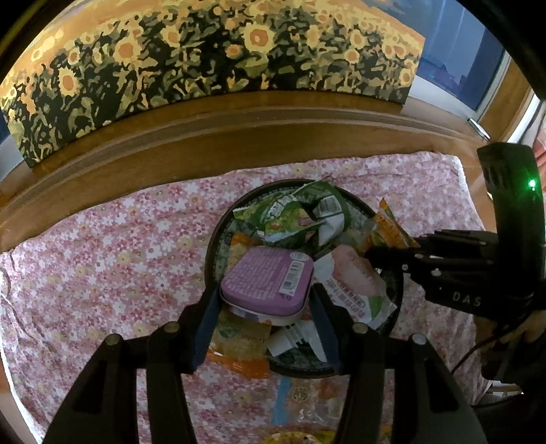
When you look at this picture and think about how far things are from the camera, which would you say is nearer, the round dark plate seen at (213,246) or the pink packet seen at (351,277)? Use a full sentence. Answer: Measured from the camera, the closer of the round dark plate seen at (213,246) and the pink packet seen at (351,277) is the pink packet.
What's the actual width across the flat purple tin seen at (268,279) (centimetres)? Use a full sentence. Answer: To fit around the flat purple tin seen at (268,279), the fingers should spread 4.7 centimetres.
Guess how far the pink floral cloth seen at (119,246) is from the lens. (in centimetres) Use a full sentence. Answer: Seen from the camera, the pink floral cloth seen at (119,246) lies at a depth of 15.8 centimetres.
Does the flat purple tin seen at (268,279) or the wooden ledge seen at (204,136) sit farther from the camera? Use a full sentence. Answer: From the camera's viewpoint, the farther of the flat purple tin seen at (268,279) and the wooden ledge seen at (204,136) is the wooden ledge.
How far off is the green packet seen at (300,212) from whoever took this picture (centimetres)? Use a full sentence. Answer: Seen from the camera, the green packet seen at (300,212) lies at a depth of 15.7 centimetres.
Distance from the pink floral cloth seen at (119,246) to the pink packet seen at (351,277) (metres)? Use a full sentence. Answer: Measured in 3D, the distance from the pink packet seen at (351,277) to the pink floral cloth seen at (119,246) is 0.199 metres.
